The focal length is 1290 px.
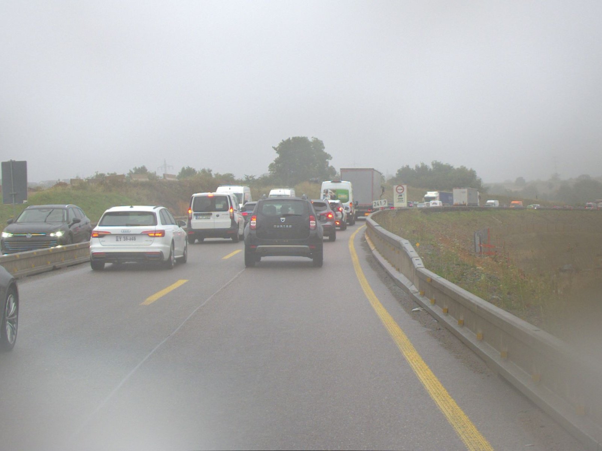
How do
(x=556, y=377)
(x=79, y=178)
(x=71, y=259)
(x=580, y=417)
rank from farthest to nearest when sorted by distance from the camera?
1. (x=71, y=259)
2. (x=79, y=178)
3. (x=556, y=377)
4. (x=580, y=417)

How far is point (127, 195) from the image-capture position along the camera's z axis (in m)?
27.2

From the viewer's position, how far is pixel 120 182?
89.0 ft

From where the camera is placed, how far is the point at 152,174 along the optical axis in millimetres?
27118

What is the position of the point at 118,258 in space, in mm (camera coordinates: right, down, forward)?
(-3846, 684, 27117)

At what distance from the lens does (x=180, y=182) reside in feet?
89.3

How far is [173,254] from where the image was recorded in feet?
89.6

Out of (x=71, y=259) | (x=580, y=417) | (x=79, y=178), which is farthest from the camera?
(x=71, y=259)

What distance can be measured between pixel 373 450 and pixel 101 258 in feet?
64.8

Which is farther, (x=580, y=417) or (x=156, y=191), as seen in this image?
(x=156, y=191)

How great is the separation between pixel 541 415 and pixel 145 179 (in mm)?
19804

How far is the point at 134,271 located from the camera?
27154mm

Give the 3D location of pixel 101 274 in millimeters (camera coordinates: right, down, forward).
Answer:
(-4200, 1028, 27068)

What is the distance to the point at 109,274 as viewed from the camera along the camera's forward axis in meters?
27.1

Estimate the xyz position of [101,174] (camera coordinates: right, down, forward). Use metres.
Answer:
(-4.20, -1.08, 27.16)

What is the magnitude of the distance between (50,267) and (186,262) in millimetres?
2859

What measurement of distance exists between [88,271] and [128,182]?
2032 millimetres

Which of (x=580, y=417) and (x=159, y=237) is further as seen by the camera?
(x=159, y=237)

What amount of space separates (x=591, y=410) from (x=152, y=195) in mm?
19935

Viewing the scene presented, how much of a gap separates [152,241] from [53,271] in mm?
2217

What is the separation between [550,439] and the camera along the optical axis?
8.34m

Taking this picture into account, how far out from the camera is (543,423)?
318 inches

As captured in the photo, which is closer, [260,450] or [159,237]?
[260,450]
